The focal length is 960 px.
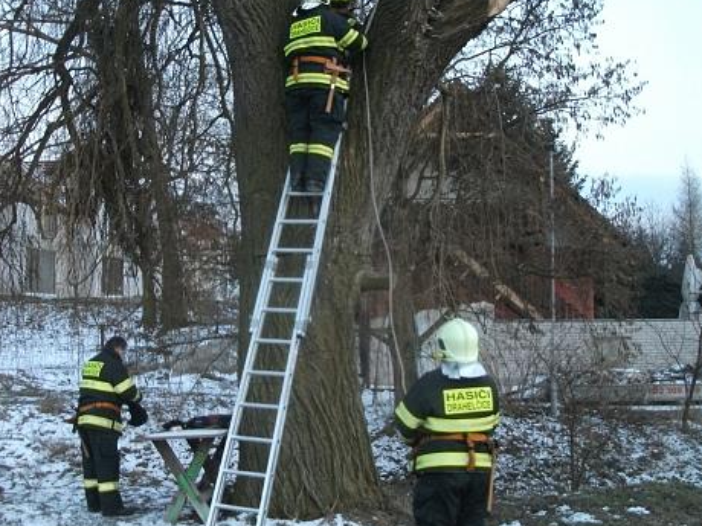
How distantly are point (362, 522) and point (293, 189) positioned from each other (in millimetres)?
2300

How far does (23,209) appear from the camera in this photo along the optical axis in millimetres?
9841

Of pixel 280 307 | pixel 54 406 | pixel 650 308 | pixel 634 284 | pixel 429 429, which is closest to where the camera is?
pixel 429 429

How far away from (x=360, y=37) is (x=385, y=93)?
1.44 ft

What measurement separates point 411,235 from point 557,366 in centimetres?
323

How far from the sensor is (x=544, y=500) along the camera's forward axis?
303 inches

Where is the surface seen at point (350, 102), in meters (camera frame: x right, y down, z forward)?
(-0.01, -1.14, 6.85)

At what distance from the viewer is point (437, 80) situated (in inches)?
285

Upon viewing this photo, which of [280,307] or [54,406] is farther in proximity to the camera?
[54,406]

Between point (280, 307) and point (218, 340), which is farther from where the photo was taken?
point (218, 340)

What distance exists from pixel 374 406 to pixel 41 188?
7.20 meters

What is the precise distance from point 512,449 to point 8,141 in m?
7.82

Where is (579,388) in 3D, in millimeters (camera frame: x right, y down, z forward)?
(3114, 1709, 13113)

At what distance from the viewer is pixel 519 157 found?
42.9ft

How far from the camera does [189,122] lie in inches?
421

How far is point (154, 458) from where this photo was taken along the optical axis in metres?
11.3

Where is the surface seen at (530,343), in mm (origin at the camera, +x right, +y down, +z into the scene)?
(2791, 1260, 14950)

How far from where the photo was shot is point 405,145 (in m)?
7.24

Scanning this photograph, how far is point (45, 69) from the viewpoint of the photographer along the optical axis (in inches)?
367

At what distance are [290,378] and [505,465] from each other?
7765mm

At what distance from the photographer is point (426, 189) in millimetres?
12941

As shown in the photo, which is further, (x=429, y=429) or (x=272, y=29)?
(x=272, y=29)

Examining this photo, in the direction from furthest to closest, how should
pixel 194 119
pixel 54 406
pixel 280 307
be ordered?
1. pixel 54 406
2. pixel 194 119
3. pixel 280 307
